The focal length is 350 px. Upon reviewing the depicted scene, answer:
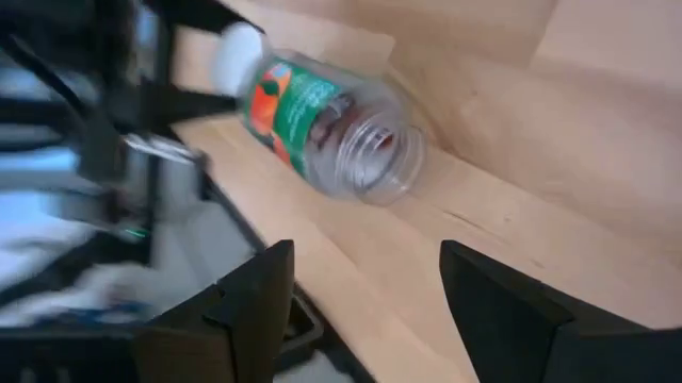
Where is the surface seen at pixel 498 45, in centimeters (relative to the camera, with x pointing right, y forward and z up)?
(7.2, 15.4, 6.7)

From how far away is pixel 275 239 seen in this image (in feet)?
0.998

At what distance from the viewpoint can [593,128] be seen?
0.422ft

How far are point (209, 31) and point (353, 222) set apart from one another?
0.164 metres

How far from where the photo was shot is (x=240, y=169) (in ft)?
1.157

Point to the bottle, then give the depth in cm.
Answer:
(330,112), 16.0 cm

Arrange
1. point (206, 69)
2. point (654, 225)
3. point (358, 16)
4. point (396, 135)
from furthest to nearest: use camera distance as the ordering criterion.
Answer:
point (206, 69), point (358, 16), point (396, 135), point (654, 225)

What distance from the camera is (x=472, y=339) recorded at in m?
0.086

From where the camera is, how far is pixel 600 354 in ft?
0.162

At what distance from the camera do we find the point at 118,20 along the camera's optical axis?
0.198 m

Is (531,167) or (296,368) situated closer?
(531,167)

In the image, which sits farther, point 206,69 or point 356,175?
point 206,69

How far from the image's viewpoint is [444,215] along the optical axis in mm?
177

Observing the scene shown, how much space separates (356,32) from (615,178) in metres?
0.163

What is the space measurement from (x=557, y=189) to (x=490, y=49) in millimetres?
69

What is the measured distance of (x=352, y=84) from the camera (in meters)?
0.165

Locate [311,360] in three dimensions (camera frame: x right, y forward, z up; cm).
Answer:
(-1.8, 24.0, -11.6)
